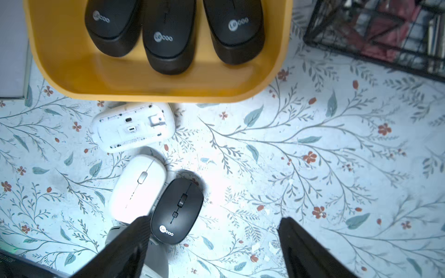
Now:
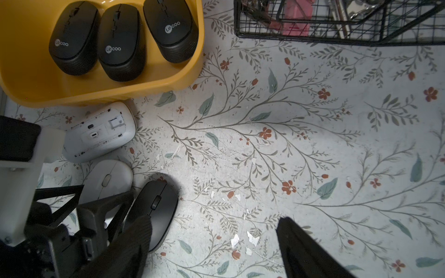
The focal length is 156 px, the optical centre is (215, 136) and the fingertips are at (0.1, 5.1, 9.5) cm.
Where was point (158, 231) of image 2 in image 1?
[184, 226]
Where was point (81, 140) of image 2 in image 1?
[117, 133]
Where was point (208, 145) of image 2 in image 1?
[247, 158]
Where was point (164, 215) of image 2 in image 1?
[190, 213]
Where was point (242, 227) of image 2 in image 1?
[265, 237]
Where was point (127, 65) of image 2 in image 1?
[176, 59]
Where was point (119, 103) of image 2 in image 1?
[161, 100]
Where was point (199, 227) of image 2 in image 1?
[224, 230]
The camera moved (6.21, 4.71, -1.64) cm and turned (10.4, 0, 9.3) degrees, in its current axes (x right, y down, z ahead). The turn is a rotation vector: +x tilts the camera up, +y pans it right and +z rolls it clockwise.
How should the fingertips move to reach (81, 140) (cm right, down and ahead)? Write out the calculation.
Match in image 1: (117, 133)
Lens distortion: small
With the camera's turn undone = (117, 133) rotated by (-10.4, 0, -9.3) degrees = (118, 178)
Parallax in y = 178 − 140 = 38 px
Pixels from centre = 178 − 136 = 42 px
Depth = (focal length × move down − pixels from centre × move ahead) ÷ parallax = (156 × 4.71 − 42 × (-1.64)) ÷ 38 = (734.76 − (-68.88)) ÷ 38 = 803.64 ÷ 38 = 21.1 cm
Right of the camera = (x − centre x) × depth ÷ focal length = (81 − 215) × 21.1 ÷ 156 = -18.1 cm
Down from the camera = (y − centre y) × depth ÷ focal length = (140 − 136) × 21.1 ÷ 156 = 0.5 cm
From the fingertips = (right, down, depth) − fingertips = (-18.1, 0.5, 21.1) − (0.1, 5.1, 9.5) = (-18.2, -4.6, 11.6) cm
Between the fingers? no
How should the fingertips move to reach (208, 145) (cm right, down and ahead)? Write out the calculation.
Match in image 1: (247, 158)
Lens distortion: small
With the camera's turn undone = (247, 158) rotated by (-10.4, 0, -9.3) degrees = (254, 182)
Parallax in x = 254 − 208 = 46 px
Pixels from centre = 254 − 215 = 39 px
Depth = (focal length × move right − pixels from centre × move ahead) ÷ parallax = (156 × 6.21 − 39 × (-1.64)) ÷ 46 = (968.76 − (-63.96)) ÷ 46 = 1032.72 ÷ 46 = 22.5 cm
Right of the camera = (x − centre x) × depth ÷ focal length = (208 − 215) × 22.5 ÷ 156 = -1.0 cm
Down from the camera = (y − centre y) × depth ÷ focal length = (145 − 136) × 22.5 ÷ 156 = 1.3 cm
From the fingertips = (right, down, depth) − fingertips = (-1.0, 1.3, 22.5) − (0.1, 5.1, 9.5) = (-1.1, -3.8, 13.0) cm
Between the fingers? no
